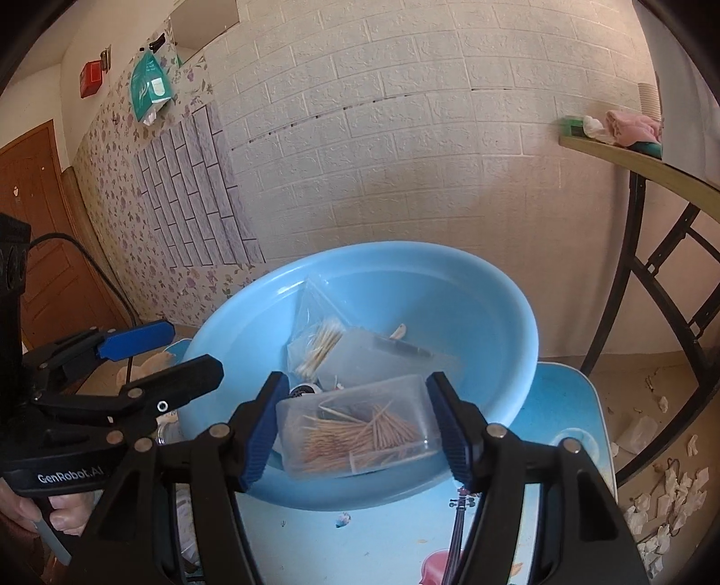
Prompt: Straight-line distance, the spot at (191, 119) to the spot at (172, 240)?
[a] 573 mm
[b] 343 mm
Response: [a]

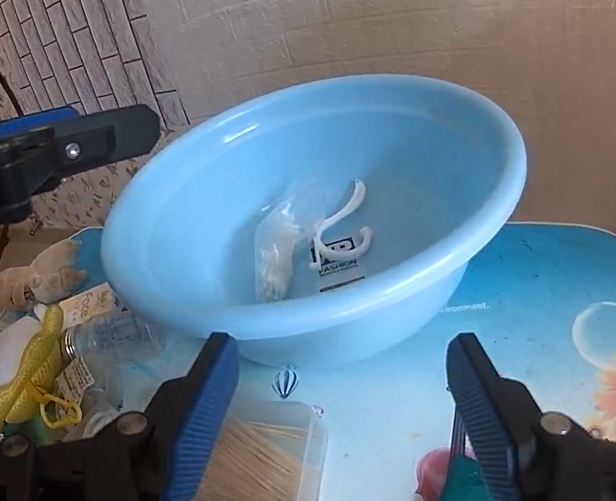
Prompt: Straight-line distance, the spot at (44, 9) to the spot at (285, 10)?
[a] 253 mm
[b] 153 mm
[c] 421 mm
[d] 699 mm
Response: [d]

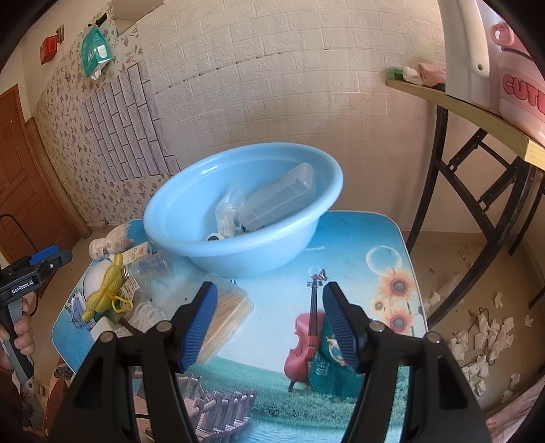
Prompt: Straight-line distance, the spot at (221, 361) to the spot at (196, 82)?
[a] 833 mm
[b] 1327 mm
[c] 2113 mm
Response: [a]

